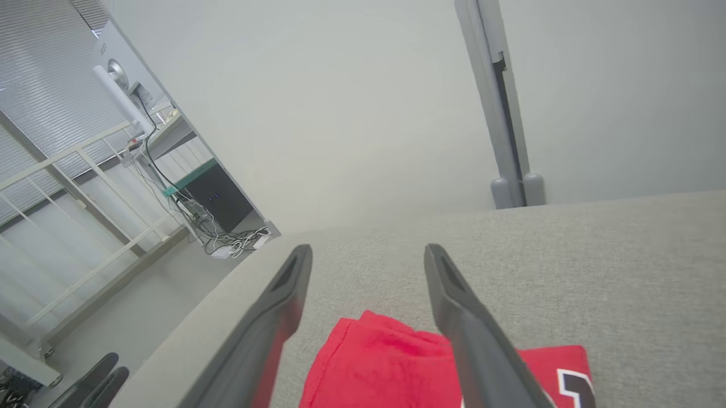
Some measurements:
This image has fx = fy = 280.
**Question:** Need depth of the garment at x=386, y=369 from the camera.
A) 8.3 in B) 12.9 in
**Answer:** A

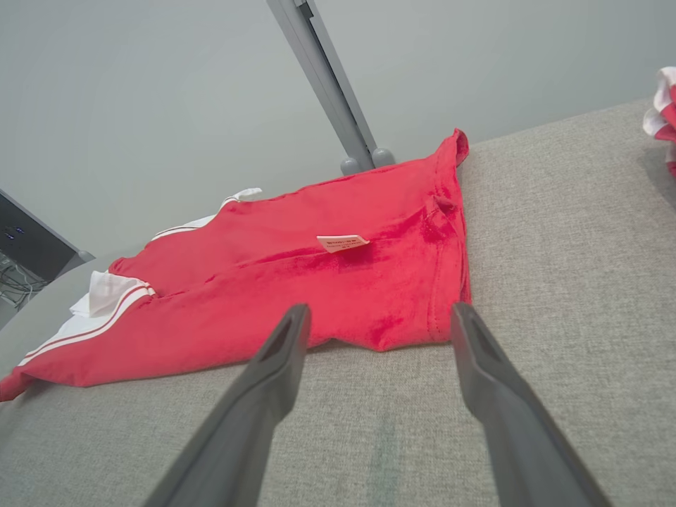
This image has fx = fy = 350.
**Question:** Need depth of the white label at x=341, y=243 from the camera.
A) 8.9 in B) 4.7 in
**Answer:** A

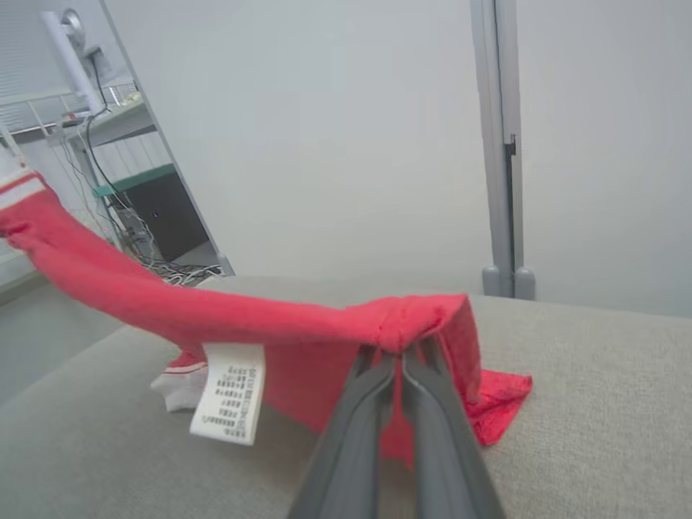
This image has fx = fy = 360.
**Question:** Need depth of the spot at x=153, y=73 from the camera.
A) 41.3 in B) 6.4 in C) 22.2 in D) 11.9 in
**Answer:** A

